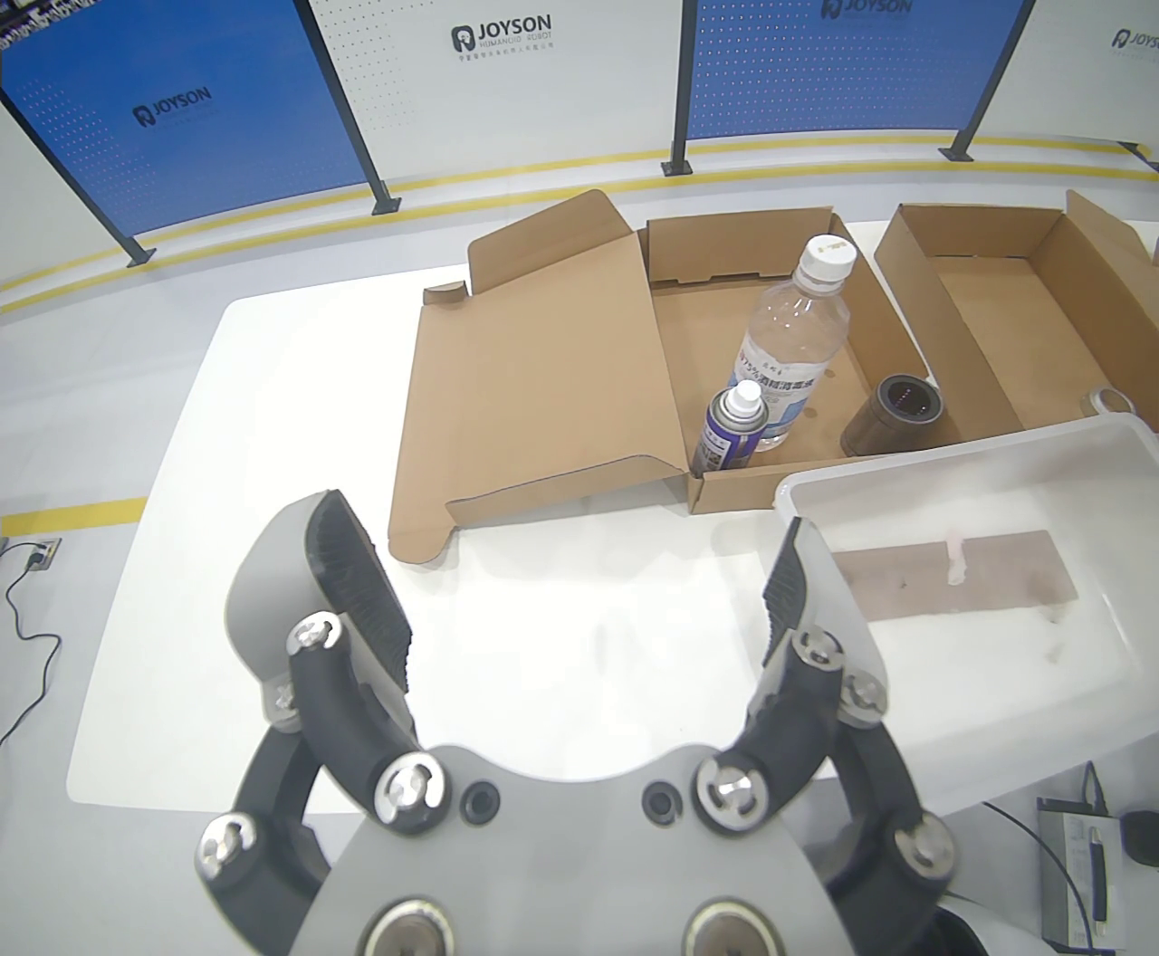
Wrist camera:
Which of the two, the brown cardboard box seen at (1028, 310) or the small spray can seen at (738, 413), is further from the camera?
=> brown cardboard box
With the gripper opened to 2cm, will the small spray can seen at (738, 413) fit between the fingers? (Y/N)
=> N
